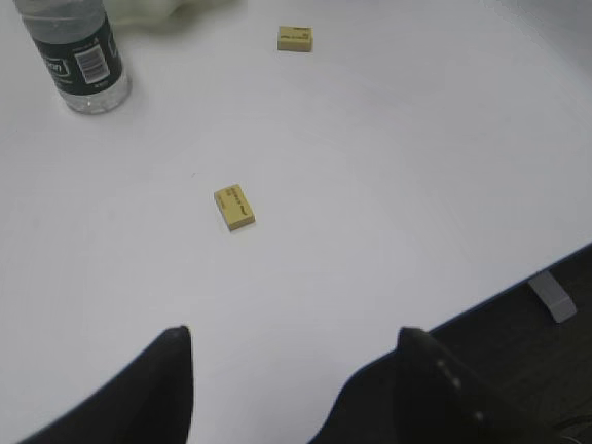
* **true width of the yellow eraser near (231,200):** 0.8 inches
